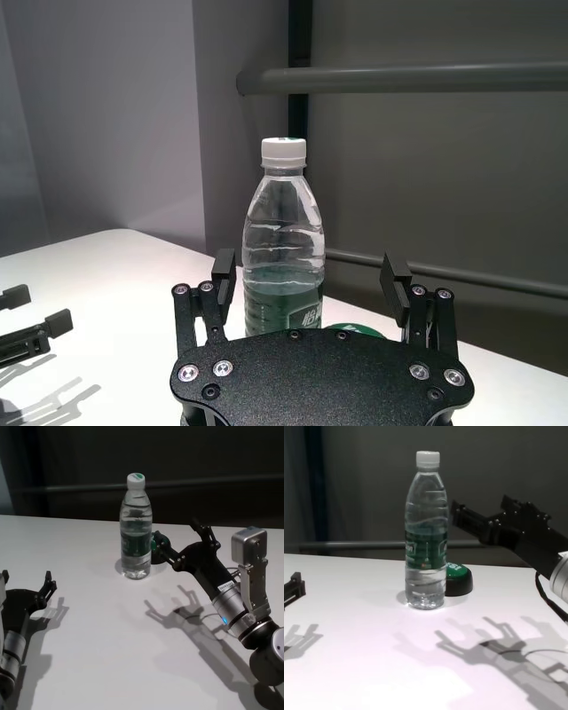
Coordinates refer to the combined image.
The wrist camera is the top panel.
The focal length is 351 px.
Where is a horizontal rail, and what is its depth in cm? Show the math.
Location: (399, 79)
Opposite edges: (402, 67), (402, 92)
Size in the image = 92 − 67 = 25 px
True size ≈ 4.0 cm
Distance = focal length × true size ÷ size in the image = 351 × 4.0 ÷ 25 = 56.2 cm
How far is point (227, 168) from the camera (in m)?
0.707
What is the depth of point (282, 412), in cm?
9.2
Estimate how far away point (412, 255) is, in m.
0.884
